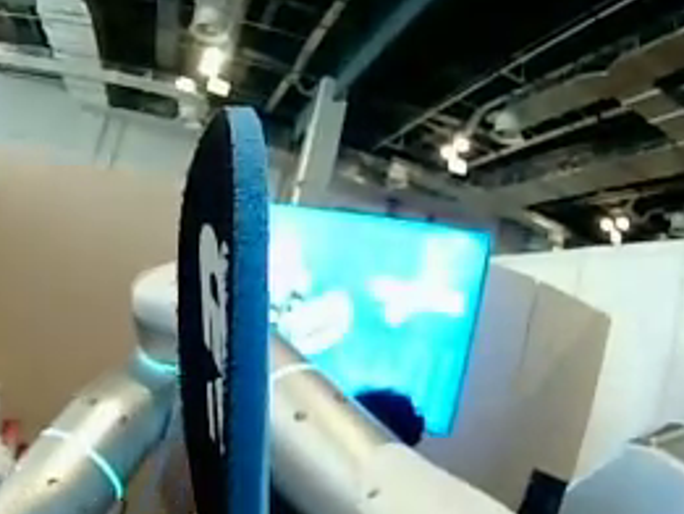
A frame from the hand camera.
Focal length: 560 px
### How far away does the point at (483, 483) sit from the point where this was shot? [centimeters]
around 240.7 centimeters

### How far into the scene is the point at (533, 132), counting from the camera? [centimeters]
around 644.1 centimeters

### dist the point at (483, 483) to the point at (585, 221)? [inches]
around 233.1 inches

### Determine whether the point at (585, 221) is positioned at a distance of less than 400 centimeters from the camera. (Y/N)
N

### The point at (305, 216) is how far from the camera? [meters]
around 1.940 meters

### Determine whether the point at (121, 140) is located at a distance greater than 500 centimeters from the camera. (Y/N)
Y

